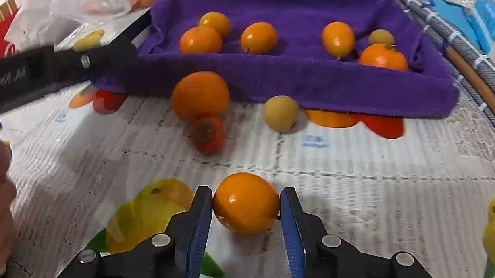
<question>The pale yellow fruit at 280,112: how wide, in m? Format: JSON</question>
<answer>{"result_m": 0.024}</answer>
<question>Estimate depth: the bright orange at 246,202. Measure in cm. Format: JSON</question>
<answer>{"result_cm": 10.9}</answer>
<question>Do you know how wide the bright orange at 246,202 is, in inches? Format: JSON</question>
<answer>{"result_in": 1.2}</answer>
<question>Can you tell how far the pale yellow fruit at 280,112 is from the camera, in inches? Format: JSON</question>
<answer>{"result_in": 6.3}</answer>
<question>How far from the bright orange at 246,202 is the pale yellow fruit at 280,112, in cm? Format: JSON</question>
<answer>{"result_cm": 7.2}</answer>
